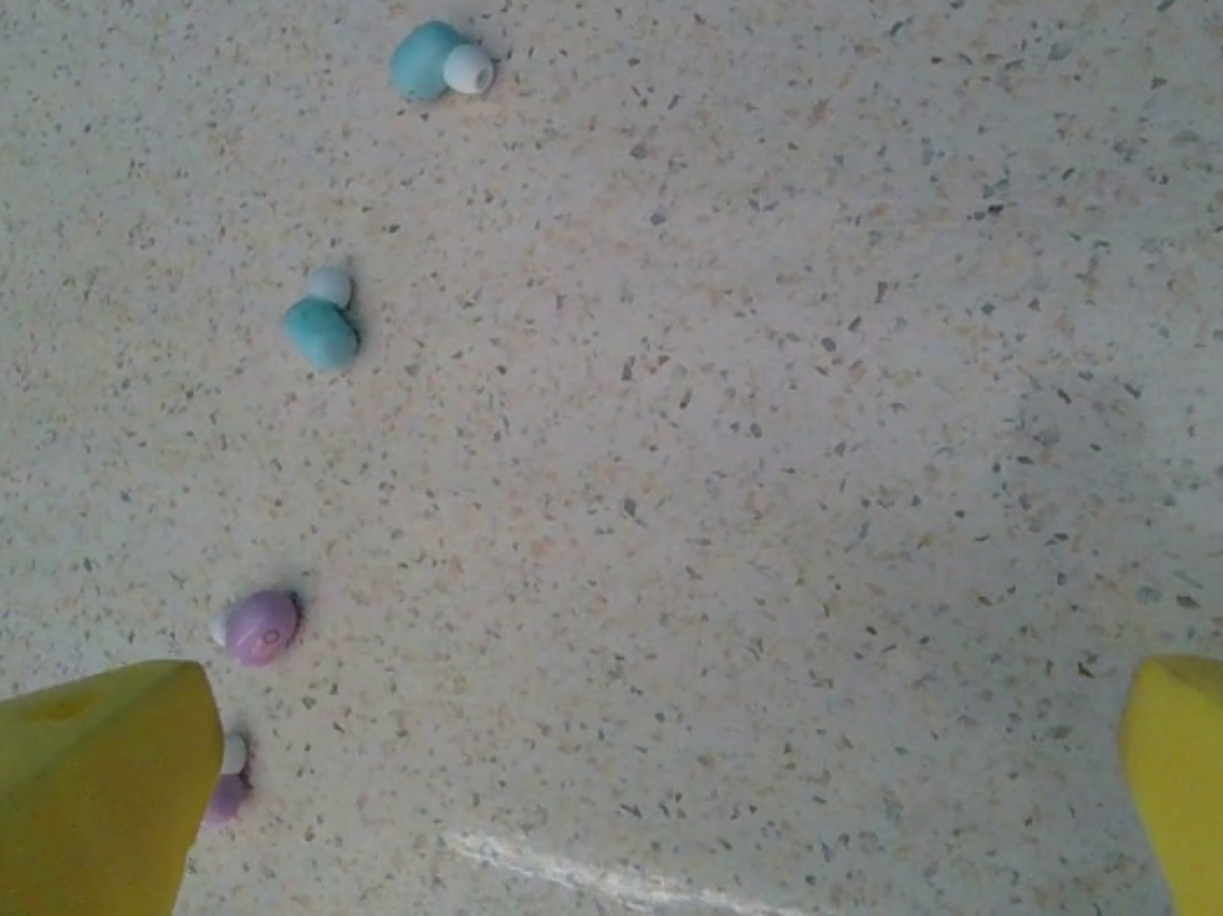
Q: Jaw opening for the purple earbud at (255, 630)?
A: 2.0 centimetres
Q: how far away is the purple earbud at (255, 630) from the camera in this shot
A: The purple earbud at (255, 630) sits about 23.8 centimetres away.
